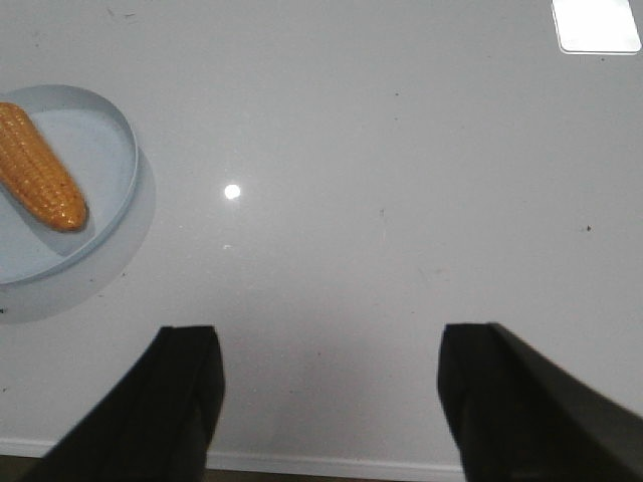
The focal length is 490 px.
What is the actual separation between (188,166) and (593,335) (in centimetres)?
32.6

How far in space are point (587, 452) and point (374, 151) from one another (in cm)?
35.3

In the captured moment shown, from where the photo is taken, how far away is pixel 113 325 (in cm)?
35.1

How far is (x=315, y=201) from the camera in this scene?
0.39 m

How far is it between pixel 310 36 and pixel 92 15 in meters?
0.22

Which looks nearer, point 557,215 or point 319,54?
point 557,215

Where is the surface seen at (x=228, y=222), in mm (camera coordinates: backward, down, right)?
(-385, -5, -70)

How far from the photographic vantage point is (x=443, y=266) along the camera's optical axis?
14.22 inches

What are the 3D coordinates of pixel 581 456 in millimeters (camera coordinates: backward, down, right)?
(-70, 32, 37)

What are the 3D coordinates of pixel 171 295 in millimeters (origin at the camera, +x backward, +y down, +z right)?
(-360, 48, -106)

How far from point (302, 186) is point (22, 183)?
0.20 m

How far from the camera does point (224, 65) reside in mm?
460

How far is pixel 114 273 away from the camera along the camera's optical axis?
36.9 cm

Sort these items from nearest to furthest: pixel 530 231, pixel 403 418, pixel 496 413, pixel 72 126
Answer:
1. pixel 496 413
2. pixel 403 418
3. pixel 530 231
4. pixel 72 126

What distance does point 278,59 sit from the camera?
0.46m

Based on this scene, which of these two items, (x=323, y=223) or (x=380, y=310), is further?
(x=323, y=223)

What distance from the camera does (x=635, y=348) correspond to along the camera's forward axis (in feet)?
1.08

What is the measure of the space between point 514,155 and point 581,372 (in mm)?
172

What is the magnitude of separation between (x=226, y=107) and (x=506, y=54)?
257 millimetres

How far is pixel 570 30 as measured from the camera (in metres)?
0.46

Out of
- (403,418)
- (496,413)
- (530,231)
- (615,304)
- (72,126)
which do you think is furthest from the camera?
(72,126)

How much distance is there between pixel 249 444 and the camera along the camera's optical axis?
313 millimetres

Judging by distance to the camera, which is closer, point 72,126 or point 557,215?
point 557,215
